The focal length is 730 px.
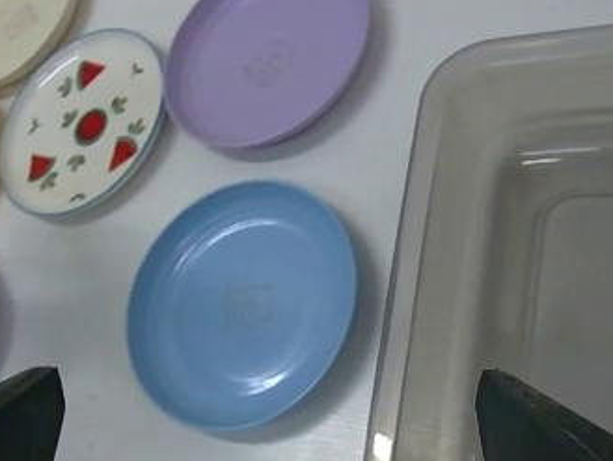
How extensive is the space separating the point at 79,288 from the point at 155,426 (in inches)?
6.35

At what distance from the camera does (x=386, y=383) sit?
41.1 centimetres

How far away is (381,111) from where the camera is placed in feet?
1.935

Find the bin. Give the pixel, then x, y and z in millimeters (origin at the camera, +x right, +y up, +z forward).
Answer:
(464,223), at (105, 4, 488)

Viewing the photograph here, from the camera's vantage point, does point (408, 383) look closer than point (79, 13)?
Yes

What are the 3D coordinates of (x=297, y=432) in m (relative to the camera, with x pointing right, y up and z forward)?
(-0.007, -0.144, 0.514)

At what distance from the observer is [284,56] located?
2.152 feet

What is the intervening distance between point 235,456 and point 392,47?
347 mm

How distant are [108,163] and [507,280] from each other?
1.297 ft

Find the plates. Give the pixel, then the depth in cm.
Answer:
(241,303), 57.0 cm

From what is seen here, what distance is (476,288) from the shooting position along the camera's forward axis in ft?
1.631

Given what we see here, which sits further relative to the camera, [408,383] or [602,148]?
[602,148]

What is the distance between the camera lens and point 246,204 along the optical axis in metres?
0.596

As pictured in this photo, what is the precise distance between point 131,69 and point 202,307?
0.926 feet

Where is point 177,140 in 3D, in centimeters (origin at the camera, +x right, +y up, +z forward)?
(-11.7, 8.0, 67.3)

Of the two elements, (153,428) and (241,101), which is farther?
(241,101)

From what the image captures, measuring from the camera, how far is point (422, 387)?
16.38 inches

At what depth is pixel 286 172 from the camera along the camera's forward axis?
606mm

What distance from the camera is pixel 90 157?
0.714 metres
